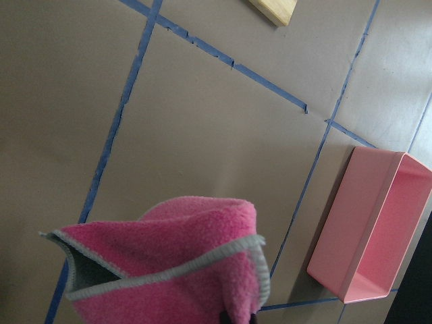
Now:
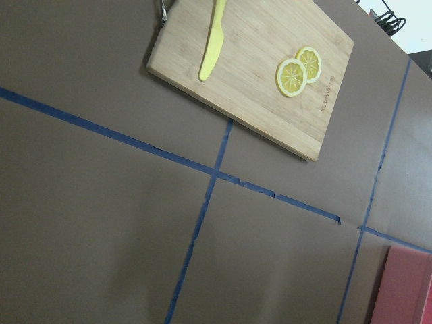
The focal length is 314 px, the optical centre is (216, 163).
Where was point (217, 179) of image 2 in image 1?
[156, 25]
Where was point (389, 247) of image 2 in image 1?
[353, 147]
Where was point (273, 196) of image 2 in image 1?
[231, 64]
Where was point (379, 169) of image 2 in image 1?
[356, 55]
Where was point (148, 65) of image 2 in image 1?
out of view
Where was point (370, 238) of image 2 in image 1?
[336, 135]
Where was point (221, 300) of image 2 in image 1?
[161, 185]
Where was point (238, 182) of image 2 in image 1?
[185, 36]
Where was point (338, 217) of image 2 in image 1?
[305, 105]
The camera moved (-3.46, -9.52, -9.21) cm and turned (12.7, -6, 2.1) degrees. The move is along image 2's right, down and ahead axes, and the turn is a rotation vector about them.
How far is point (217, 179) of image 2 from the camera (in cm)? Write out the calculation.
In image 1: (156, 25)
Lens distortion: small
Corrected for the turn = (156, 25) rotated by (-12.7, 6, -2.1) degrees = (189, 105)
Shift in y = 105 - 179 = -74 px
Pixels from centre = 105 - 163 = -58 px
Depth = (focal length × move down - pixels from centre × move ahead) / shift = (314 × (-9.52) - (-58) × (-9.21)) / (-74) = (-2989.28 - 534.18) / (-74) = -3523.46 / (-74) = 47.6 cm
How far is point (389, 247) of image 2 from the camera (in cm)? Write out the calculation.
In image 1: (353, 147)
Lens distortion: small
Corrected for the turn = (353, 147) rotated by (-12.7, 6, -2.1) degrees = (397, 212)
Shift in y = 212 - 247 = -35 px
Pixels from centre = 212 - 163 = 49 px
Depth = (focal length × move down - pixels from centre × move ahead) / shift = (314 × (-9.52) - 49 × (-9.21)) / (-35) = (-2989.28 - (-451.29)) / (-35) = -2537.99 / (-35) = 72.5 cm
